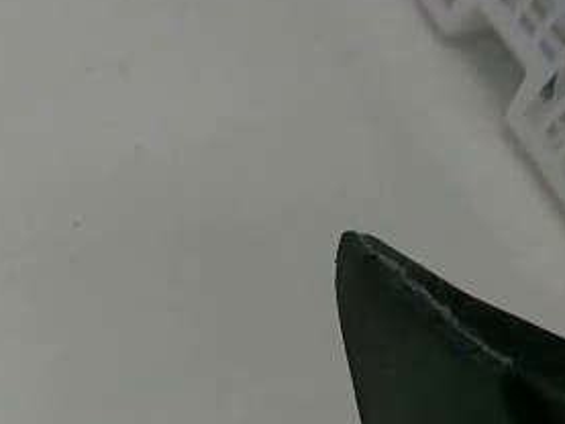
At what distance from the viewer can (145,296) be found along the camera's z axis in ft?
1.405

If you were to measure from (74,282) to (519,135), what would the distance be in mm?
298

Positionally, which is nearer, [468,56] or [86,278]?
[86,278]

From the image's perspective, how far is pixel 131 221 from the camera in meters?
0.446

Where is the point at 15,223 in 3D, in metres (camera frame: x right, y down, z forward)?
(-0.146, 0.007, 0.425)

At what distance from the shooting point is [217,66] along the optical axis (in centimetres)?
51.6

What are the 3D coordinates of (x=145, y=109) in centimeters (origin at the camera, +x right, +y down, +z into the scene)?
(-8.4, -6.3, 48.5)

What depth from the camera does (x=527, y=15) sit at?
49.2 cm

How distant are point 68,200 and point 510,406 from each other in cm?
38.8

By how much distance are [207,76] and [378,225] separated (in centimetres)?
14.1

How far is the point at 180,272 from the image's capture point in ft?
1.447

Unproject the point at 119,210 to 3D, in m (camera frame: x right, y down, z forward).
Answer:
(-0.092, 0.000, 0.447)

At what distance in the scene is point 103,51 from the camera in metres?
0.496

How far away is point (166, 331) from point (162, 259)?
0.135 ft

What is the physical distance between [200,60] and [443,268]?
19.6 cm

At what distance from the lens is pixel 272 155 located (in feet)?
1.621

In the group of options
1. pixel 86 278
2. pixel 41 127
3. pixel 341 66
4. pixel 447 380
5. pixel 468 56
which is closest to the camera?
pixel 447 380

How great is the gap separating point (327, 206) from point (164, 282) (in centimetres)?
11.2

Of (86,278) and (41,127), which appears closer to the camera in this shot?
(86,278)

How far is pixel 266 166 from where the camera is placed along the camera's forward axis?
48.9 cm

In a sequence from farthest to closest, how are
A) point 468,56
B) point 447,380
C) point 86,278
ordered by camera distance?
1. point 468,56
2. point 86,278
3. point 447,380

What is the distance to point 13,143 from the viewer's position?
0.448 metres

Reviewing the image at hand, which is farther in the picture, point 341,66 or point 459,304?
point 341,66
